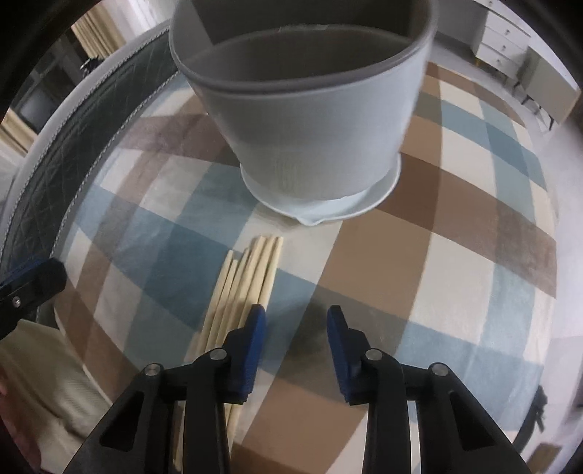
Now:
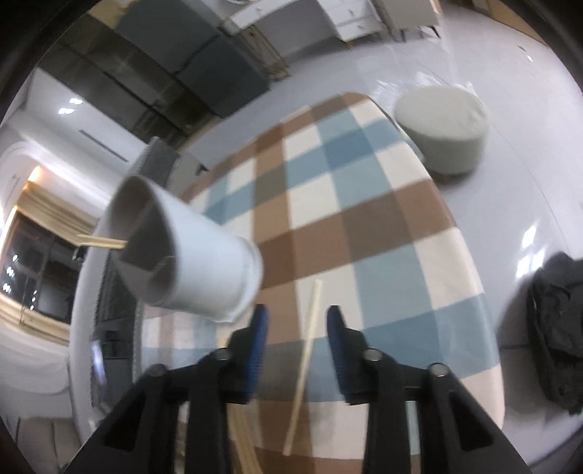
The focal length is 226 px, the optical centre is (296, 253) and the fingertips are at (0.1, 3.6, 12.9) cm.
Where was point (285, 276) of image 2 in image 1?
[422, 216]
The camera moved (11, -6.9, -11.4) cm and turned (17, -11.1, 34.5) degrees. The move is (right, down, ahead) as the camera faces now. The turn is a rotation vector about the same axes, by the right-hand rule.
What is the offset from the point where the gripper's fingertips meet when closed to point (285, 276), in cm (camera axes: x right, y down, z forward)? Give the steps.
In image 1: (422, 216)
Lens distortion: noticeable, but triangulation still works here
Without the rotation = (422, 216) rotated by (-17, 11.1, -34.5) degrees = (447, 196)
Parallax in x = 447 − 285 = 162 px
Pixels from centre = 447 − 296 = 151 px
Depth = (focal length × move right − pixels from centre × move ahead) / parallax = (226 × 11 − 151 × (-11.4)) / 162 = (2486 − (-1721.4)) / 162 = 4207.4 / 162 = 26.0 cm
Right of the camera = (x − centre x) × depth / focal length = (285 − 296) × 26.0 / 226 = -1.3 cm
Down from the camera = (y − centre y) × depth / focal length = (276 − 253) × 26.0 / 226 = 2.6 cm
Offset = (right, down, depth) − fingertips = (-1.3, 2.6, 26.0) − (0.1, 3.6, 12.9) = (-1.4, -1.0, 13.1) cm
Is that point where the fingertips would close? no
